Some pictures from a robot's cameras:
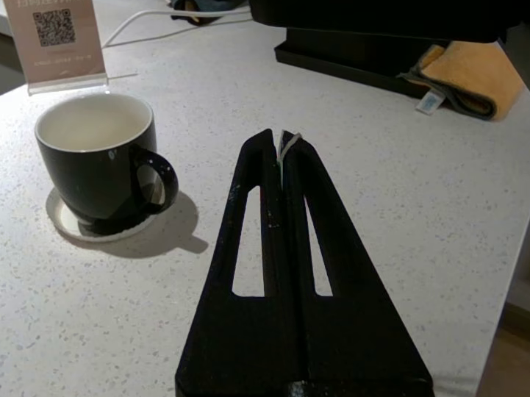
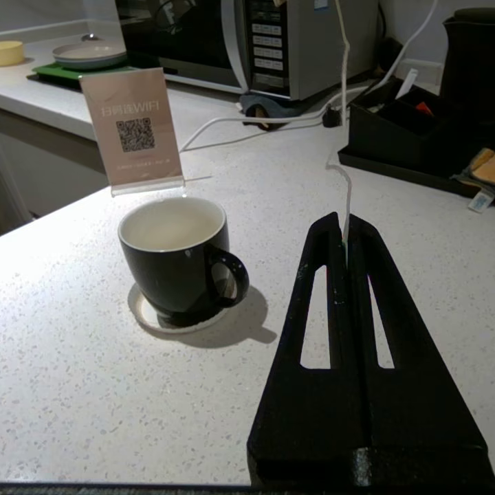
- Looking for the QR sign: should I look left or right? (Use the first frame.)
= left
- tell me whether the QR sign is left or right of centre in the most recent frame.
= left
